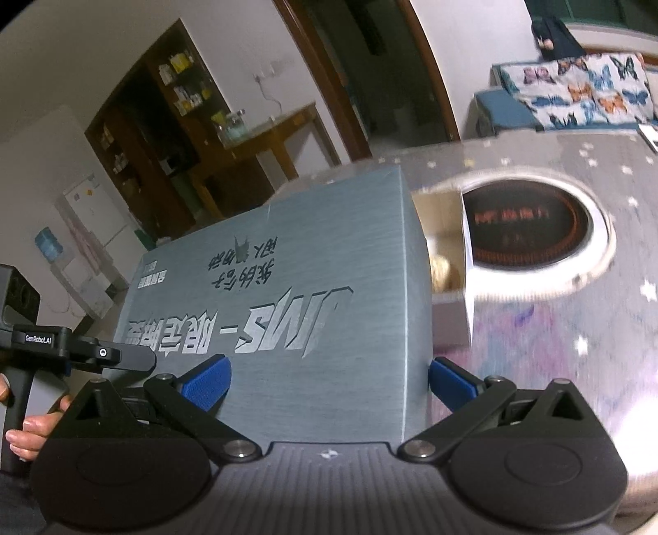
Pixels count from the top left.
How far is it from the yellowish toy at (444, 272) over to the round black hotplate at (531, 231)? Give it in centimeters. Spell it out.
seventeen centimetres
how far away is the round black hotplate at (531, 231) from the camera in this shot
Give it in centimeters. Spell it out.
thirty-two centimetres
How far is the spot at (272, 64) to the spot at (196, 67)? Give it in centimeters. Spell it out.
eighty centimetres
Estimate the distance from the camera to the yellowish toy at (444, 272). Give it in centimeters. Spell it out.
twenty-seven centimetres
